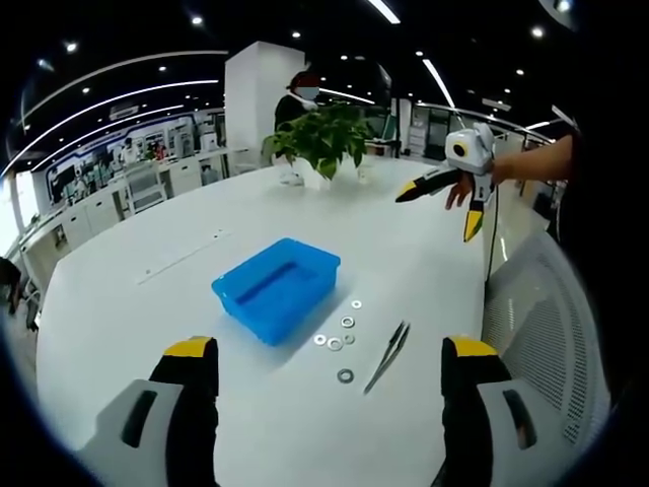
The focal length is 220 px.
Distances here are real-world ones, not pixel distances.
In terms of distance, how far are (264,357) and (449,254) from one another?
425 millimetres

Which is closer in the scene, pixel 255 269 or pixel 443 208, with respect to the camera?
pixel 255 269

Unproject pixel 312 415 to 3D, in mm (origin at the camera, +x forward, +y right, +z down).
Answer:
(170, -15, 180)

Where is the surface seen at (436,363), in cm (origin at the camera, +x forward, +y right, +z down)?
(21.5, 14.0, 15.4)

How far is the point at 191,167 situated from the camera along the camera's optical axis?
2.145 m

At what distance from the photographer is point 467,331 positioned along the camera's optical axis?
251mm

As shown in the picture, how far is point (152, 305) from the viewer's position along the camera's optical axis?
27.7 cm

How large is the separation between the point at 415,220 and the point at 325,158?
14.25 inches

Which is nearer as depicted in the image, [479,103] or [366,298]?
[366,298]

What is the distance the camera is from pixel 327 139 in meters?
0.599

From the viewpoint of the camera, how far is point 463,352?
78 millimetres

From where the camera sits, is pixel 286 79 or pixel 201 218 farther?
pixel 286 79

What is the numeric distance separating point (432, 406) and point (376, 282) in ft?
0.743

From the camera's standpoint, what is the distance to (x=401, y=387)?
0.195 meters

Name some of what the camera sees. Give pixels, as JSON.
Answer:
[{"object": "mesh chair", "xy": [538, 325]}]

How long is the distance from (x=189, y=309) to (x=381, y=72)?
203.5 cm

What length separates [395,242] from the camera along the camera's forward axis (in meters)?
0.470

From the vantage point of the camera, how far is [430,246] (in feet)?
1.511
